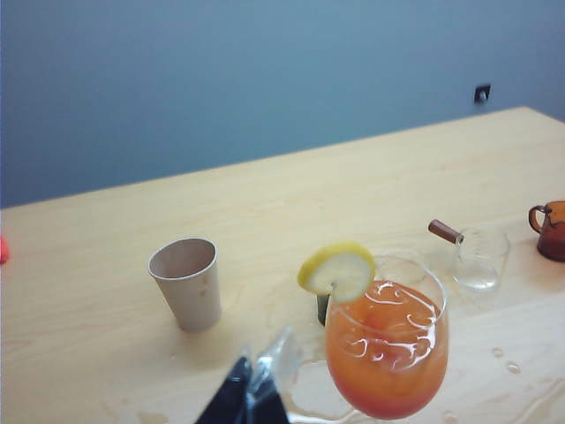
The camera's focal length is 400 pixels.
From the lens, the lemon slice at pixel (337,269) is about 0.25 meters away.
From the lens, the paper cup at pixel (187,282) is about 0.43 meters away.
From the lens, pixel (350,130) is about 2.05 meters away.
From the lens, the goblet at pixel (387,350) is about 0.23 meters away.
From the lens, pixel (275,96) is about 1.78 meters away.
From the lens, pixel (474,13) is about 1.97 meters away.
